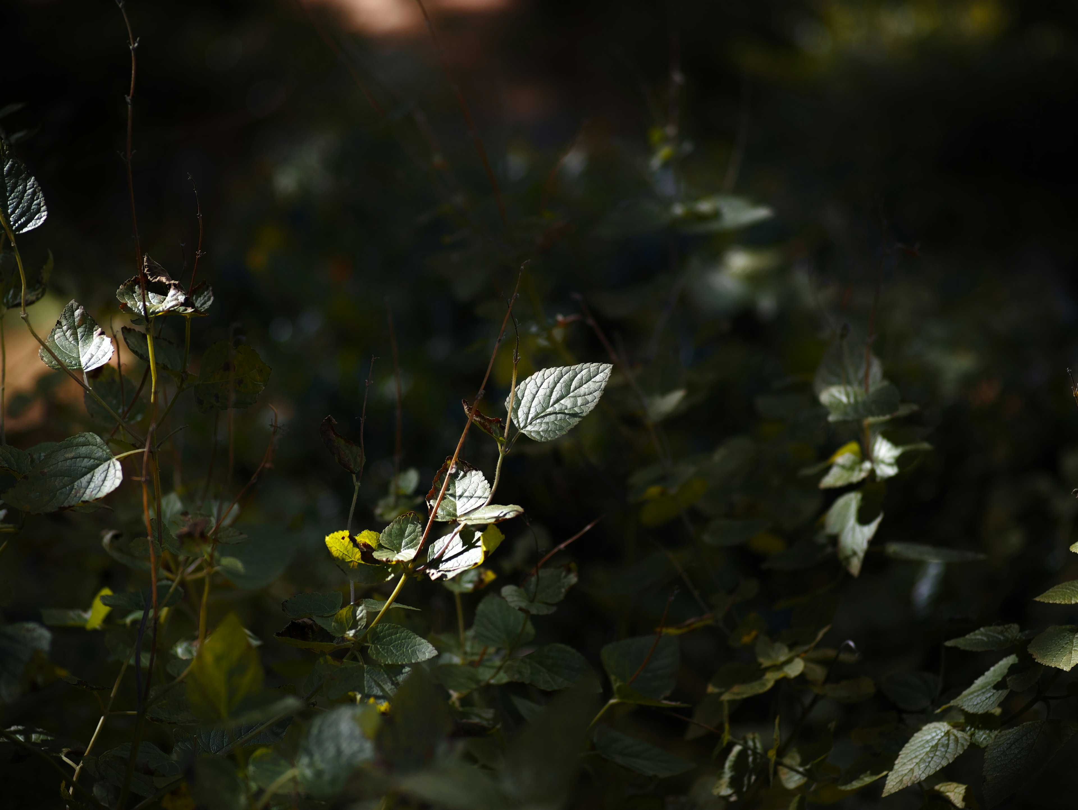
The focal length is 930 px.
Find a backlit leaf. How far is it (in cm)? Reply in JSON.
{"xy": [557, 399], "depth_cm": 53.9}
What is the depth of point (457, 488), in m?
0.550
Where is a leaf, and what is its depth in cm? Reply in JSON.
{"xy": [223, 671], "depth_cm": 44.5}
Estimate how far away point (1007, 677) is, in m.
0.536
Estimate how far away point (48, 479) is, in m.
0.505
